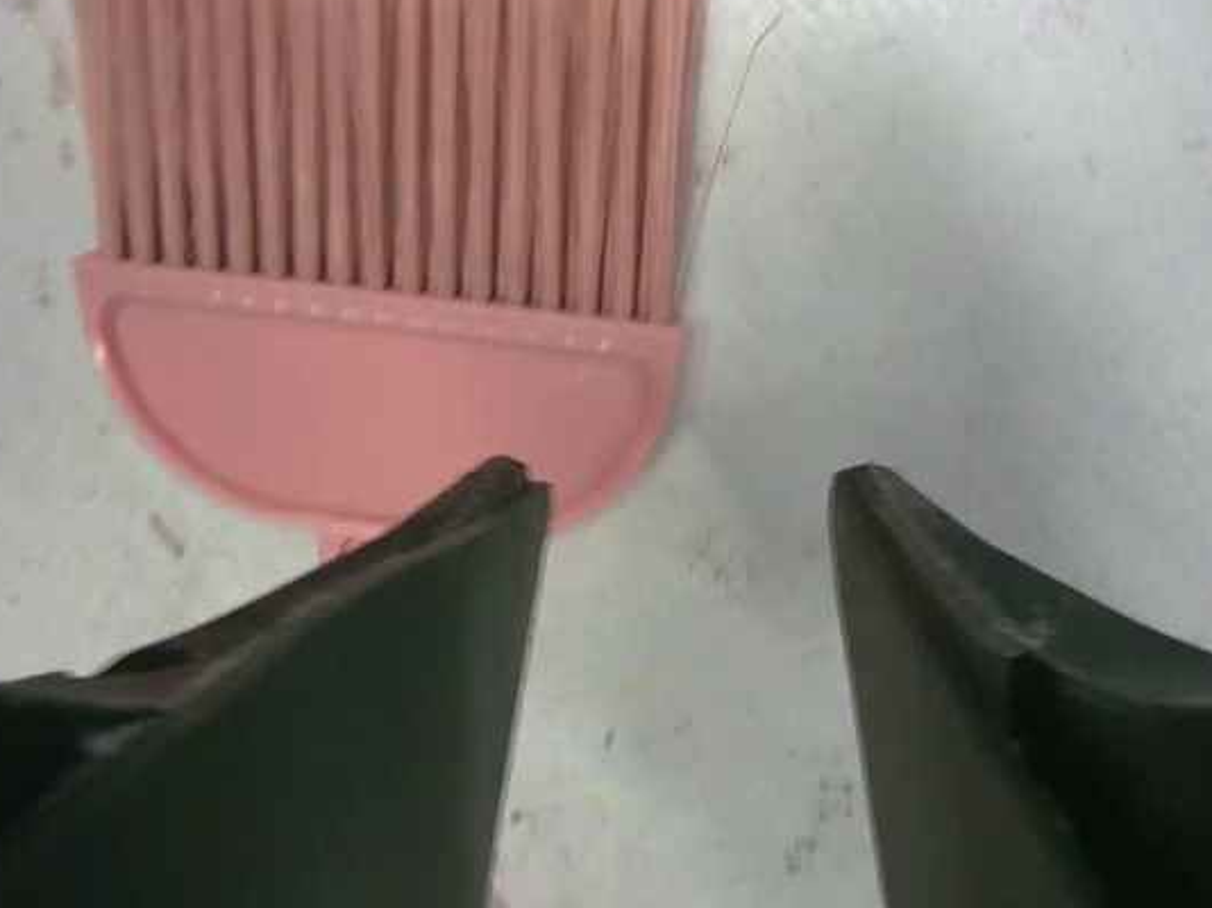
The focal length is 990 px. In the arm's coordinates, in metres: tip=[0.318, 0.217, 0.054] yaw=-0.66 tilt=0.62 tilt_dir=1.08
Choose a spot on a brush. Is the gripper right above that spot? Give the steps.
Brush: at (386, 119)
Spot straight below the gripper: (714, 393)
Gap right in the image: about -0.063 m
Gap up in the image: about 0.052 m
Image right, in the arm's axes = (cos(yaw), sin(yaw)) = (cos(-0.66), sin(-0.66)) = (0.790, -0.613)
Image up, in the arm's axes = (-sin(yaw), cos(yaw)) = (0.613, 0.790)
Move = gap right * image right + gap up * image up = -0.063 * (0.790, -0.613) + 0.052 * (0.613, 0.790) = (-0.018, 0.080) m
Target = tip + move = (0.318, 0.217) + (-0.018, 0.080) = (0.300, 0.297) m
Distance to move = sqrt((-0.018)^2 + 0.080^2) = 0.082 m
Lined up (within 0.02 m)? 0.082 >= 0.02, so no
